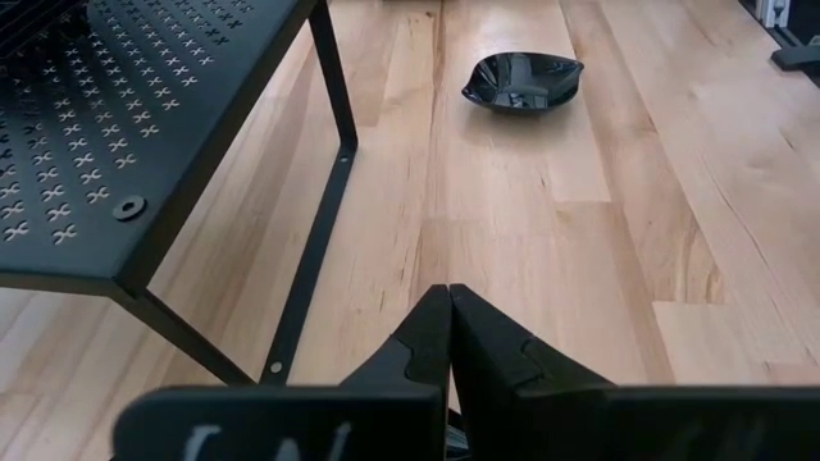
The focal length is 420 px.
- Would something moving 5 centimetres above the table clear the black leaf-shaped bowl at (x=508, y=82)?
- Yep
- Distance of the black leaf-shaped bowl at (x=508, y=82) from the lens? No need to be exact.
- 36 centimetres
